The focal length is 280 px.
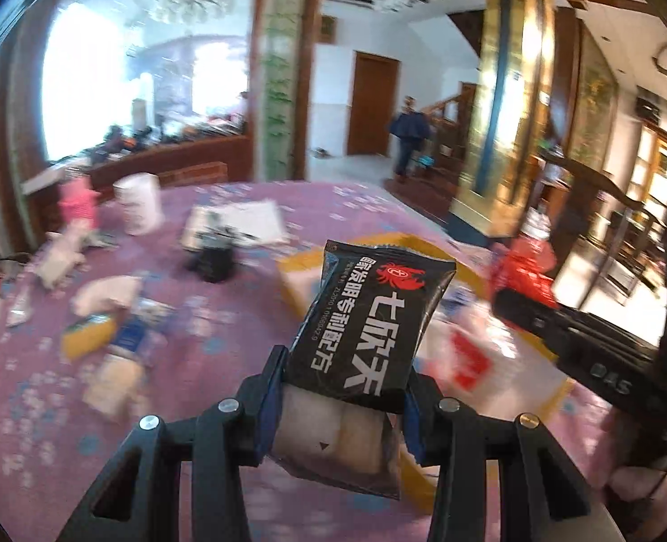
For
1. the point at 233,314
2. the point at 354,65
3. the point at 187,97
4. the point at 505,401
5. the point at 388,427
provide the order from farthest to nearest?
the point at 354,65, the point at 187,97, the point at 233,314, the point at 505,401, the point at 388,427

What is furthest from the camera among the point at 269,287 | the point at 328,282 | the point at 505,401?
the point at 269,287

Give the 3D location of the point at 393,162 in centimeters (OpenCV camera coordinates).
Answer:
(108.2, -197.2, 464.0)

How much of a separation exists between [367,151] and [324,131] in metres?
0.97

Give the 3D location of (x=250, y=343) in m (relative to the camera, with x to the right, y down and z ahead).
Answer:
(-0.088, 0.077, 0.276)

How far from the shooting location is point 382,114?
4.53 metres

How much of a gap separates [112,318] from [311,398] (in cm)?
31.1

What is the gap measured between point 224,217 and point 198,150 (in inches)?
28.87

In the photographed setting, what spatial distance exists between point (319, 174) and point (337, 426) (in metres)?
3.73

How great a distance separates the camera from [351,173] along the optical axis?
12.221ft

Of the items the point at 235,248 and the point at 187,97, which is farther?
the point at 187,97

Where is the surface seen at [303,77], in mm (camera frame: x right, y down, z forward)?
(-151, -941, 1096)

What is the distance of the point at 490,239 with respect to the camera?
6.571ft

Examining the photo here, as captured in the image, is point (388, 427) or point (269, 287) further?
point (269, 287)

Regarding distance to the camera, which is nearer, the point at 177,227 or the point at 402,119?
the point at 177,227

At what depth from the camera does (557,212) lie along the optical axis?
2.05 metres

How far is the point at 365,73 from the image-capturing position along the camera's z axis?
13.005 ft

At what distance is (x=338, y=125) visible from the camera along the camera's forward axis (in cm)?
438.9

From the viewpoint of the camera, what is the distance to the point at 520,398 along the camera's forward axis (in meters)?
0.22

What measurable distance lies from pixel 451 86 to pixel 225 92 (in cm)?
507.9

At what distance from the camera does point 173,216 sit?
1.712 ft

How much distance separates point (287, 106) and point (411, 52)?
4.62 meters

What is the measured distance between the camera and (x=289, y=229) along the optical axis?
1.664 ft
